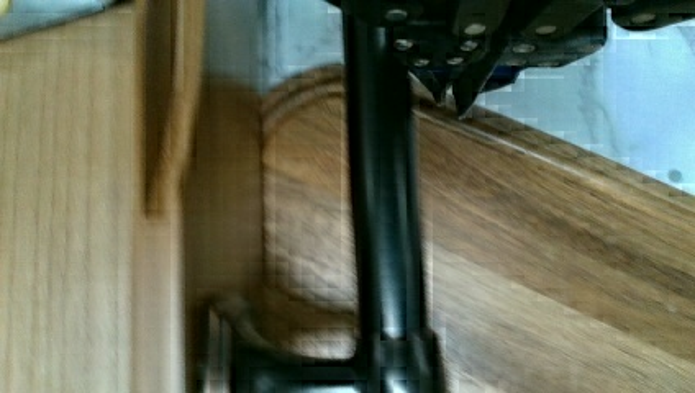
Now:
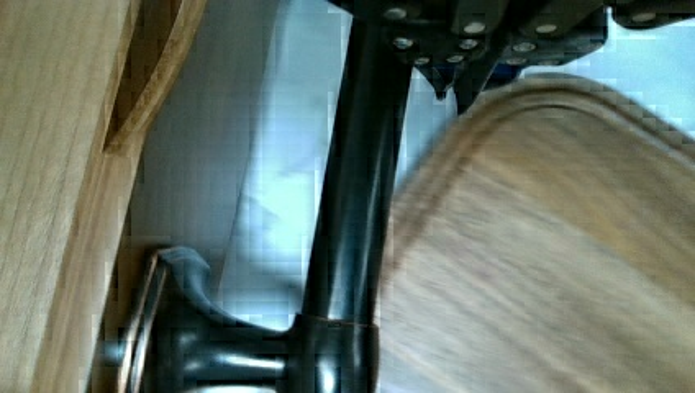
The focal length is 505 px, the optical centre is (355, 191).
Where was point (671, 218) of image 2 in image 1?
[454, 184]
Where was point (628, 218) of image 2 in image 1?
hidden
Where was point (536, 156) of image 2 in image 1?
[320, 148]
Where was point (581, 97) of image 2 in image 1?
hidden
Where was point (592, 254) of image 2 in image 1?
hidden
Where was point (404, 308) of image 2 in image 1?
hidden
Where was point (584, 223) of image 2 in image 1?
hidden
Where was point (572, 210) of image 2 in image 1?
hidden
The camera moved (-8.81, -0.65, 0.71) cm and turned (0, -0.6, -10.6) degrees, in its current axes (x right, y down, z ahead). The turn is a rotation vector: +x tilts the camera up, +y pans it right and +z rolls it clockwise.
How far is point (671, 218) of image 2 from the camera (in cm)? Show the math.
In image 1: (454, 184)
Lens distortion: small
Corrected for the turn = (454, 184) rotated by (0, 0.6, 10.6) degrees = (459, 203)
Disparity in x = 459 - 671 = -212 px
Pixels from centre = 459 - 355 = 104 px
Depth = (focal length * move right - pixels from centre * move ahead) / disparity = (505 * (-8.81) - 104 * 0.71) / (-212) = (-4449.05 - 73.84) / (-212) = -4522.89 / (-212) = 21.3 cm
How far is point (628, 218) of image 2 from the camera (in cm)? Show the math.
In image 1: hidden, so can't triangulate
Depth: about 21.6 cm
